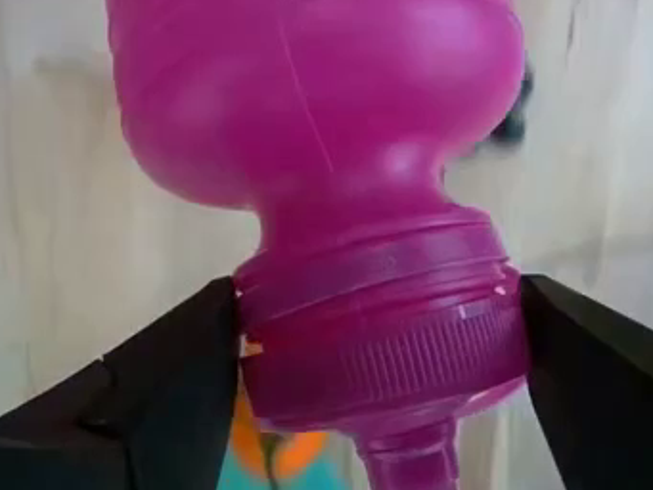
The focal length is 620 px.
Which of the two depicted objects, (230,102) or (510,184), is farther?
(510,184)

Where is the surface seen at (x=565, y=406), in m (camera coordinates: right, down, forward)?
(0.034, 0.023, 0.089)

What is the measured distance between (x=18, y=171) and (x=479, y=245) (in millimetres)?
217

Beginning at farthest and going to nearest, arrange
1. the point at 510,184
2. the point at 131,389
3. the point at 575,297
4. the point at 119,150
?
the point at 510,184 > the point at 119,150 > the point at 575,297 > the point at 131,389

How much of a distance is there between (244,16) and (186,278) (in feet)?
0.66

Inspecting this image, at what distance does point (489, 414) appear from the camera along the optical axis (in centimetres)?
33.0

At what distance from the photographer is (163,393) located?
0.07m

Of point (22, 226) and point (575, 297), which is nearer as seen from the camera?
point (575, 297)

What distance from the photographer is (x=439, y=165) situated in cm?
10.8

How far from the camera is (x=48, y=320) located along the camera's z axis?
276mm

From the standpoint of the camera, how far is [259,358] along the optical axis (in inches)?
4.06

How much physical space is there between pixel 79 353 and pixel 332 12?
234mm

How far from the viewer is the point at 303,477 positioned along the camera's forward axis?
27.7cm

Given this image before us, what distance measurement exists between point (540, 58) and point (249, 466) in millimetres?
218

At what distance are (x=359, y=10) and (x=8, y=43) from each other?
0.20 m

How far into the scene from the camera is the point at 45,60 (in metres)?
0.24

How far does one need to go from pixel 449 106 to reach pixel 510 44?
0.057 feet

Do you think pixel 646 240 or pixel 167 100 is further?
pixel 646 240

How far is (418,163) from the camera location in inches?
4.05

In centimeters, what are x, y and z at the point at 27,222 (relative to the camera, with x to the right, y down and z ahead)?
(-12.5, -0.9, 26.2)

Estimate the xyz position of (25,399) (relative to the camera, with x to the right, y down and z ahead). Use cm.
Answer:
(-13.4, 6.9, 28.4)

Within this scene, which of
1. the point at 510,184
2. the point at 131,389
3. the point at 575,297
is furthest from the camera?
the point at 510,184

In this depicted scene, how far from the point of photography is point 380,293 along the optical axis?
0.10 metres
